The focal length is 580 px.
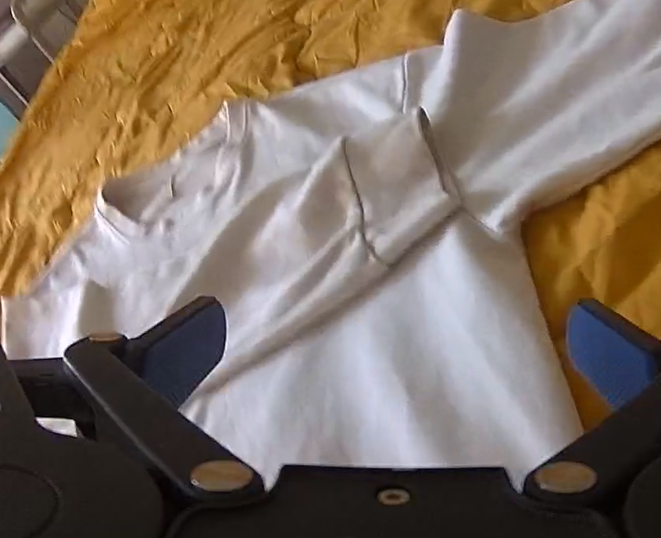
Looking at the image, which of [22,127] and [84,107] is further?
[22,127]

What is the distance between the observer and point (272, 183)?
0.42m

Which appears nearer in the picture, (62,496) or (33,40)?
(62,496)

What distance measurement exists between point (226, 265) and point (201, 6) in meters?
0.78

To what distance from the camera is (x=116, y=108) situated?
33.72 inches

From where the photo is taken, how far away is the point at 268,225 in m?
0.40

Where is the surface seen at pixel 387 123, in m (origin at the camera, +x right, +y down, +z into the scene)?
(0.038, -0.098, 0.381)

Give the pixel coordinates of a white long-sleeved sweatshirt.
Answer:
(391, 333)

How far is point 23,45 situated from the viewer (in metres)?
1.58

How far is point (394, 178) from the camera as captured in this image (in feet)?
1.12

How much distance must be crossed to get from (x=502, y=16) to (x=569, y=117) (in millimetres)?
148

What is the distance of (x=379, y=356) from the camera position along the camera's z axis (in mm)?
269

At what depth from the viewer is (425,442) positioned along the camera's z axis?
0.22 m

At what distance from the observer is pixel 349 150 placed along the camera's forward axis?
1.279 ft

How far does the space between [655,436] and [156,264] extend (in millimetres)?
440

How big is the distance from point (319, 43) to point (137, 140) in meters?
0.26

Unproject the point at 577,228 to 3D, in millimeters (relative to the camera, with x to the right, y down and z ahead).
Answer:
(112, -16, 248)

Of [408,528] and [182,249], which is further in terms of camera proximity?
[182,249]

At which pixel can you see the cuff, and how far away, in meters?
(391,200), 0.335 meters
